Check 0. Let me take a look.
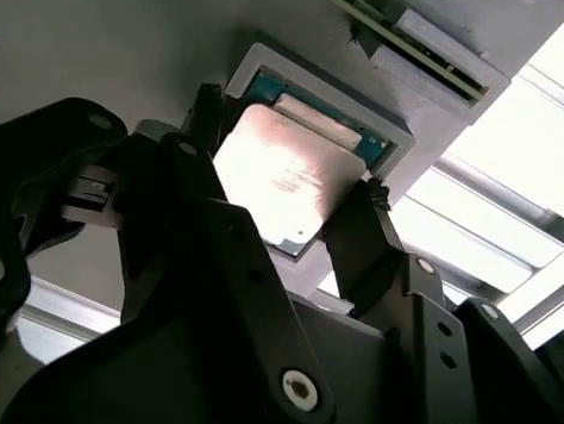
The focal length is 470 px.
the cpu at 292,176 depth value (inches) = 5.8
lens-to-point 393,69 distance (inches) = 4.8
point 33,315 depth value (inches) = 8.6
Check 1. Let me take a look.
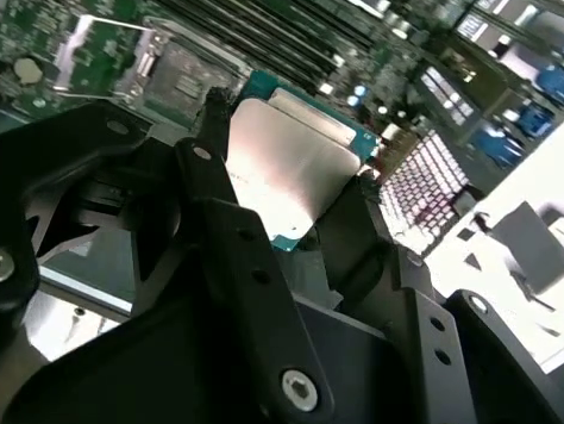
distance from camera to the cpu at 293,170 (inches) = 5.8
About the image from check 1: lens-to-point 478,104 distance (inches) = 10.7
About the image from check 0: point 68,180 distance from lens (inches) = 3.6
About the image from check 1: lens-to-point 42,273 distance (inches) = 10.5
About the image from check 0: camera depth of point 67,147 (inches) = 3.5
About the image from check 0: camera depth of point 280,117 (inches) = 5.4
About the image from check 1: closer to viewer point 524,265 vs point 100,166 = point 100,166
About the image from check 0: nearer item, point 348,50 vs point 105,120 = point 105,120
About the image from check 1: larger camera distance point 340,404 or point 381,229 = point 381,229
